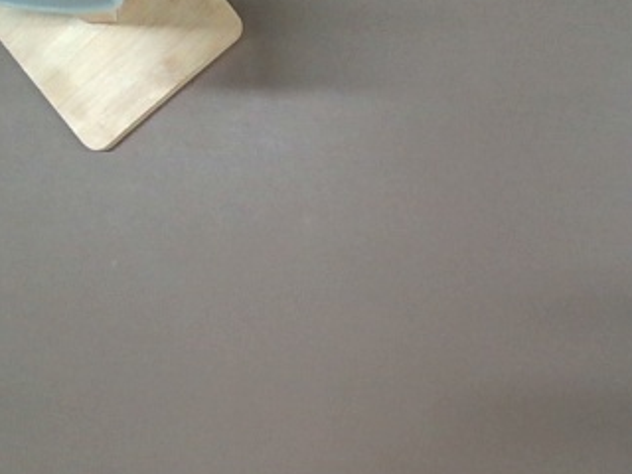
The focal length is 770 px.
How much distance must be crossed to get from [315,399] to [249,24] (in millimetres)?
305

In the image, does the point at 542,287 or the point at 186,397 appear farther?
the point at 186,397

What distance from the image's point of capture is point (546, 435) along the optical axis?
608 millimetres

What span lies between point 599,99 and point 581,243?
11.3 cm

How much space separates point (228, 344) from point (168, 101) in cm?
20.1

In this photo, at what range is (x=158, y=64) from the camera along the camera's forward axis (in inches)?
24.53

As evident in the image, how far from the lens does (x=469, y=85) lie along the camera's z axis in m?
0.604

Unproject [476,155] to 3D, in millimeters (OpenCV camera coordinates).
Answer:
(128, -64, 606)

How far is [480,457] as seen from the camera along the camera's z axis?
615 mm

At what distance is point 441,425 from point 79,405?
306mm

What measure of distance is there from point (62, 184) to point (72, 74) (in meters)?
0.088

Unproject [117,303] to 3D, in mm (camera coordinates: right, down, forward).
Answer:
(-163, 56, 647)

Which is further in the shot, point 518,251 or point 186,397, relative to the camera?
point 186,397

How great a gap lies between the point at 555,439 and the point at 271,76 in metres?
0.374

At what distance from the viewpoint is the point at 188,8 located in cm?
61.9

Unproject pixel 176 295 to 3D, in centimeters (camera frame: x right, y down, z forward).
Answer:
(-11.3, 4.9, 64.1)

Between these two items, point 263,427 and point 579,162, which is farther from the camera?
point 263,427

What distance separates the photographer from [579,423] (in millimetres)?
604

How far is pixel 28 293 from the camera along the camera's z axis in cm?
65.6

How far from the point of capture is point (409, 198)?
2.014ft

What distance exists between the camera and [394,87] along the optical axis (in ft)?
2.007
